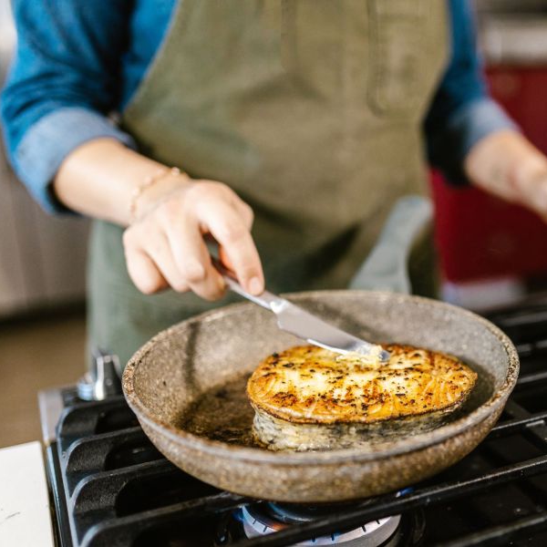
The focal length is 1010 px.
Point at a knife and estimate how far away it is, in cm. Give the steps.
Pixel: (304, 322)
Endpoints: (213, 265), (385, 362)
Apparent span = √((385 − 213)² + (362 − 265)²) = 197 px
Physical span ≈ 15.3 cm
Depth = focal length × physical span / apparent span = 1010 × 15.3 / 197 = 78.4 cm
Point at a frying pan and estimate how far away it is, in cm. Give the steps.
Pixel: (223, 414)
Endpoints: (130, 406), (513, 381)
Apparent span = √((513 − 130)² + (406 − 381)²) = 384 px
Physical span ≈ 28.9 cm
Depth = focal length × physical span / apparent span = 1010 × 28.9 / 384 = 76.0 cm
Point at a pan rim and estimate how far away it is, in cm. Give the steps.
Pixel: (325, 454)
Endpoints: (130, 407), (513, 386)
Apparent span = √((513 − 130)² + (407 − 386)²) = 384 px
Physical span ≈ 23.5 cm
Depth = focal length × physical span / apparent span = 1010 × 23.5 / 384 = 61.8 cm
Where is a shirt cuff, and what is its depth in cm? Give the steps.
Pixel: (57, 148)
Endpoints: (24, 182), (97, 112)
Apparent span = √((97 − 24)² + (182 − 112)²) = 101 px
Physical span ≈ 8.9 cm
Depth = focal length × physical span / apparent span = 1010 × 8.9 / 101 = 89.0 cm
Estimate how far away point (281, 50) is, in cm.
97.0
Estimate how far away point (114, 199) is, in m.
0.835
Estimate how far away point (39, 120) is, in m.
0.899
